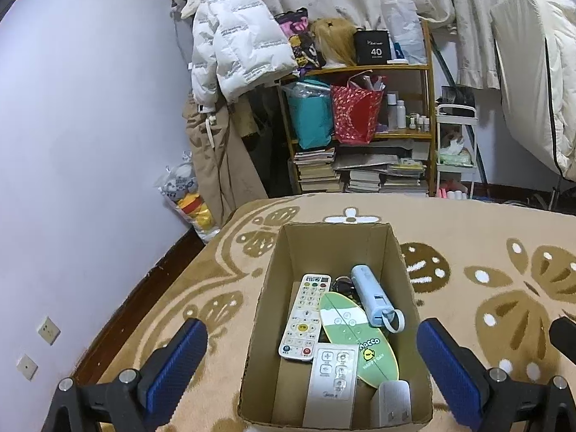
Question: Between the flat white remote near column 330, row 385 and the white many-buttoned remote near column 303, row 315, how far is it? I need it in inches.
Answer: That's roughly 4.0 inches.

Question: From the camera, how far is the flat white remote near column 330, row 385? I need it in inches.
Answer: Close to 9.3 inches.

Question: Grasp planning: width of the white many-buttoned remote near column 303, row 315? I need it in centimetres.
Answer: Close to 4.1 centimetres.

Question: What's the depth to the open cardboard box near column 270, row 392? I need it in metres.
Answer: The camera is 0.234 metres from the open cardboard box near column 270, row 392.

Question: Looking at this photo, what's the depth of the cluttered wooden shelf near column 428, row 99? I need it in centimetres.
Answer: 92.4 centimetres or so.

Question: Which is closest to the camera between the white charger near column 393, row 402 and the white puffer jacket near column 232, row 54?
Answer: the white charger

